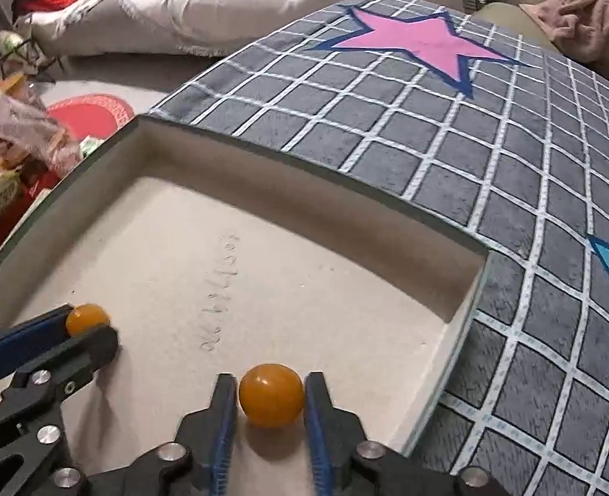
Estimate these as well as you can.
Operator: Of the two, the grey grid-patterned cloth located at (390, 147) and the point at (423, 386), which is closest to the camera?
Robot: It's the point at (423, 386).
Operator: Of the two, the point at (86, 50) and the point at (310, 145), which is closest to the camera?
Robot: It's the point at (310, 145).
Operator: Of the two, the point at (29, 247) and the point at (152, 17), which is closest to the camera?
Robot: It's the point at (29, 247).
